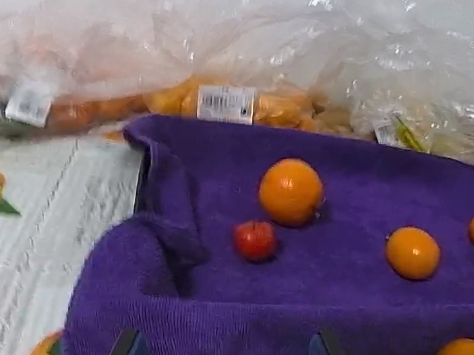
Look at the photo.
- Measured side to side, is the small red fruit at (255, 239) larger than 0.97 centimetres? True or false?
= True.
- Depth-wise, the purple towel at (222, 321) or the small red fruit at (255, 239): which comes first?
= purple towel
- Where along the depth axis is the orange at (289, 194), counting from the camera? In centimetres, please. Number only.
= 26
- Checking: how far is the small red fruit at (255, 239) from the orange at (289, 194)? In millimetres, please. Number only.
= 44
